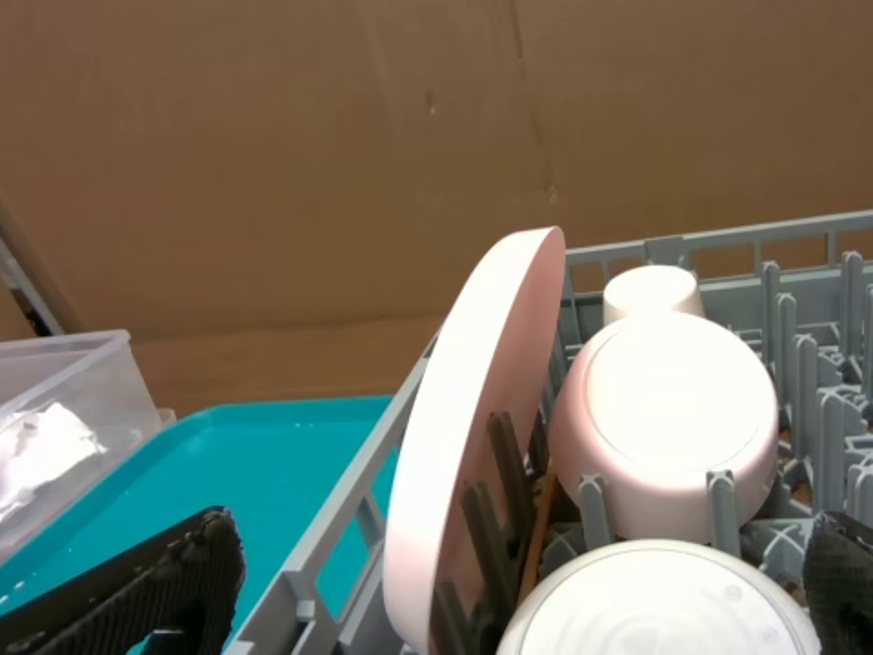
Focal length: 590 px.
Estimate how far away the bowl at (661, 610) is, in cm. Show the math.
Physical size ≈ 8.5 cm
Edges: (526, 597), (790, 597)
Size in pixels = 790 − 526 = 264 px
Distance from the camera = focal length × physical size / size in pixels = 590 × 8.5 / 264 = 19.0 cm
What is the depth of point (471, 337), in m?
0.197
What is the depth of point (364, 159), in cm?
63.3
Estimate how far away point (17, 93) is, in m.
0.713
